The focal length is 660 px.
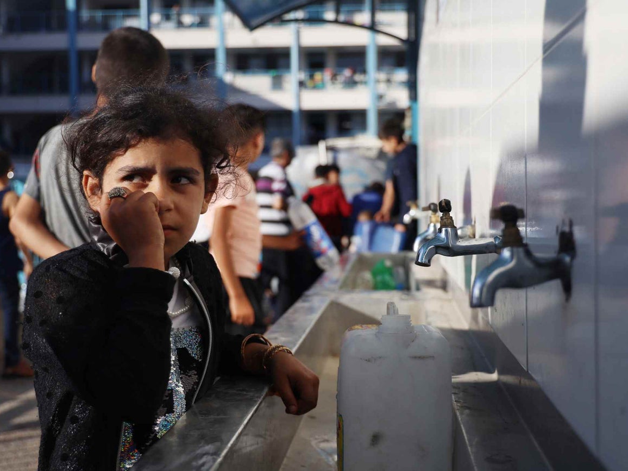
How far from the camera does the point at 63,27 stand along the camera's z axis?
26.0m

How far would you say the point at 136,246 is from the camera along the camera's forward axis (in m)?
1.00

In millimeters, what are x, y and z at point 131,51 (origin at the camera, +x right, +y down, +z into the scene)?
(-596, -600, 2165)

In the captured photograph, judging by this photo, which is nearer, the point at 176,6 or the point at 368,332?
the point at 368,332

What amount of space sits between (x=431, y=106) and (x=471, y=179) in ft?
5.29

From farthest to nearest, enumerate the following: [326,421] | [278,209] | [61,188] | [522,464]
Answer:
[278,209] → [61,188] → [326,421] → [522,464]

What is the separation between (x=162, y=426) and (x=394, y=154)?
4376 mm

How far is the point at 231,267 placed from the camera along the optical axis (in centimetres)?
283

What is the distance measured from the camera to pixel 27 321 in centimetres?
105

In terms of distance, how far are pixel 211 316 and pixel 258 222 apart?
6.05 ft

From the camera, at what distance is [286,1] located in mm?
5208

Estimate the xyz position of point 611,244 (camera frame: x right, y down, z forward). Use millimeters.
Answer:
(270, 8, 599)

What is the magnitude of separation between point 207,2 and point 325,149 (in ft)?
57.1

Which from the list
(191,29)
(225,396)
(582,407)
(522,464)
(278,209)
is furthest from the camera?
(191,29)

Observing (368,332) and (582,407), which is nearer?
(582,407)

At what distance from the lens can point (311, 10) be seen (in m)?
24.4

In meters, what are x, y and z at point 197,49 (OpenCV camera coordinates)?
(-4.40, -7.04, 25.00)

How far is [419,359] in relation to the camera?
3.03 feet

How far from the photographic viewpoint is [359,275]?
3.73 metres

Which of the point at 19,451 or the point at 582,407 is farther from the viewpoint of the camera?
the point at 19,451

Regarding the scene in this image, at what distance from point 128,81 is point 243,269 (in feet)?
5.44

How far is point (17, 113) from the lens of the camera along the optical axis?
84.1 feet

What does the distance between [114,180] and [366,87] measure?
24.1 m
